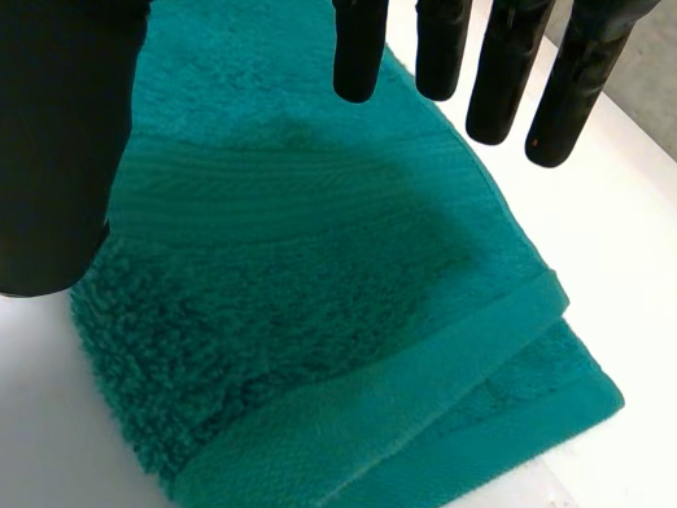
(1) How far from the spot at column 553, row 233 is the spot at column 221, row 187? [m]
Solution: 0.193 m
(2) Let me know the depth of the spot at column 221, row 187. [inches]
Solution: 6.5 in
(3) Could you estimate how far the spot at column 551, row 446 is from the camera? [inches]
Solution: 6.9 in
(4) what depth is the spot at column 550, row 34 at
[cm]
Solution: 63.1 cm
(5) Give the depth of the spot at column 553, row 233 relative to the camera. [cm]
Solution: 27.9 cm
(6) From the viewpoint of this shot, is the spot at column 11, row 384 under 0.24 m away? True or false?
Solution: True
